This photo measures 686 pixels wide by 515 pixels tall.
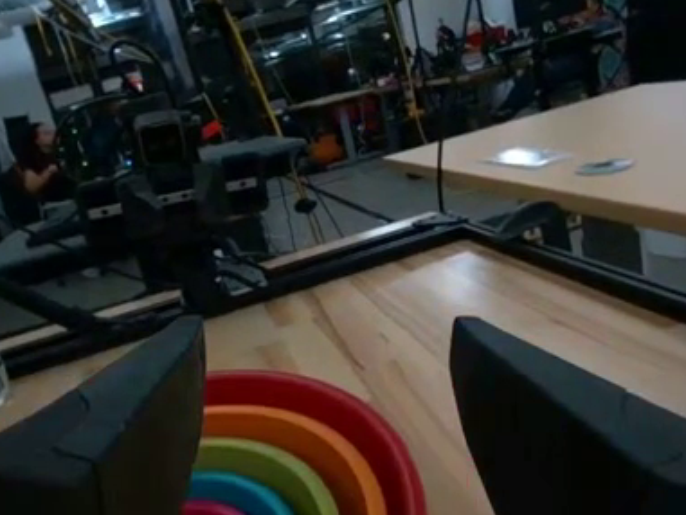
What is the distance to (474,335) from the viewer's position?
9.9 centimetres

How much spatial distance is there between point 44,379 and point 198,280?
8.82 inches

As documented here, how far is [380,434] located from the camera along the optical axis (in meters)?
0.258

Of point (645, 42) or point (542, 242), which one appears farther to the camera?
point (645, 42)

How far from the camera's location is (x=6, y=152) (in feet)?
11.567

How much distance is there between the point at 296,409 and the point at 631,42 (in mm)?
3768

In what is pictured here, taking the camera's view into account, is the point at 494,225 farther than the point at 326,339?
Yes

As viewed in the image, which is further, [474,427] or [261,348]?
[261,348]

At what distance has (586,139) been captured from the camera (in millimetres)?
1107

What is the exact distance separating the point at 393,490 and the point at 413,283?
0.492 m

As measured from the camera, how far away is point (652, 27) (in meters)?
3.325

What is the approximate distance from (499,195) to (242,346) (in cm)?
52.7

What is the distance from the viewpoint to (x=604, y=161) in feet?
3.064

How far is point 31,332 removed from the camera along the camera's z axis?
2.521 feet

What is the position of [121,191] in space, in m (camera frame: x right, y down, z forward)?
(-0.215, -0.064, 0.543)

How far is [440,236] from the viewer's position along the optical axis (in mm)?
830

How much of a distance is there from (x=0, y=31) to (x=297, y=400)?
13.548 ft

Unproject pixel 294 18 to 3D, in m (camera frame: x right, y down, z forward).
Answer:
(-0.365, -1.775, 4.282)

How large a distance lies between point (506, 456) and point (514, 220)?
677 millimetres

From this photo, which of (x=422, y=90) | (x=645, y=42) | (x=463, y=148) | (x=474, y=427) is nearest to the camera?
(x=474, y=427)

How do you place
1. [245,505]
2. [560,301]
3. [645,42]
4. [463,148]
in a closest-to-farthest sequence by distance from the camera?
[245,505] < [560,301] < [463,148] < [645,42]

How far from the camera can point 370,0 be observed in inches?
173.46

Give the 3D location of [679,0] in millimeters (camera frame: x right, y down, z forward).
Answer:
(1710, -1318, 3177)
